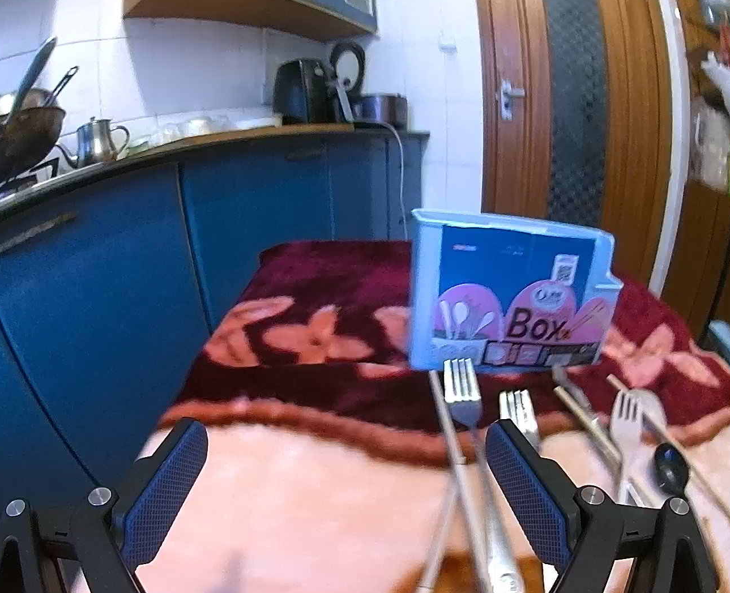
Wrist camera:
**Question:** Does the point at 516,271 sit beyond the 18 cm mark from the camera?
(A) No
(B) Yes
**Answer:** B

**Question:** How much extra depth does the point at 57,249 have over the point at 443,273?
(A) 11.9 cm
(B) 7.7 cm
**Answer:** A

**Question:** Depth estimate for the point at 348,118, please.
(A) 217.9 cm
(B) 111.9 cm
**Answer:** B

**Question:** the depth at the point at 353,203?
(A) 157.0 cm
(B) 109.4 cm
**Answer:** B

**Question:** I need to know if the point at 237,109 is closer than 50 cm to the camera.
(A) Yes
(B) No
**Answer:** B

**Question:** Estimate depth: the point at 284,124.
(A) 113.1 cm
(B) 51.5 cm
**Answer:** A

